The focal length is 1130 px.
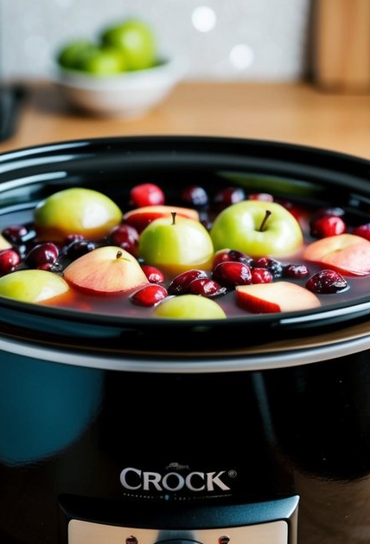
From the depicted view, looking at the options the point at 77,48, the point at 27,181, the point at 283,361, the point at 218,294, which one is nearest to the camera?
the point at 283,361

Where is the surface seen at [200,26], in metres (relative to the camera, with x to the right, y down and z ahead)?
(0.03, -0.55, 2.47)

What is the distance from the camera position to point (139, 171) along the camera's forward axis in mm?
1025

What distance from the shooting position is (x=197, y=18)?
8.09 feet

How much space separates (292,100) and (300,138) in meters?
0.31

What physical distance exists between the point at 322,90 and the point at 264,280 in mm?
1710

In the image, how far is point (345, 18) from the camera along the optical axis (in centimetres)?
242

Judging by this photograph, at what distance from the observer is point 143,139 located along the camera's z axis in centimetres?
104

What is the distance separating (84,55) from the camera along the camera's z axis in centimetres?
215

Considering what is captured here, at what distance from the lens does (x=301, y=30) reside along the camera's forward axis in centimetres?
248

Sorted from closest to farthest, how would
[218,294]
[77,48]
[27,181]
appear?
[218,294], [27,181], [77,48]

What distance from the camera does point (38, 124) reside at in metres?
2.14

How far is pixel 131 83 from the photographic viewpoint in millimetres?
2082

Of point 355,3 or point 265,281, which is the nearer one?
point 265,281

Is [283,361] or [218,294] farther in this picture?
[218,294]

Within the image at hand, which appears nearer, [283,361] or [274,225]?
[283,361]

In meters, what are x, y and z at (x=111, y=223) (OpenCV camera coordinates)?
(-0.06, -0.04, 0.95)

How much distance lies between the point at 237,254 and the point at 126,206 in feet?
0.65

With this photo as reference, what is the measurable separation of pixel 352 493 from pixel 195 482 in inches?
4.4

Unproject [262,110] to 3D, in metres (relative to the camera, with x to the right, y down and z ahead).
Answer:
(0.16, -0.33, 2.27)

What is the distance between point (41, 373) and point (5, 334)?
0.03m

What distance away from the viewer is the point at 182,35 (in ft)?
8.13

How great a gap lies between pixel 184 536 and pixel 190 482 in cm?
3
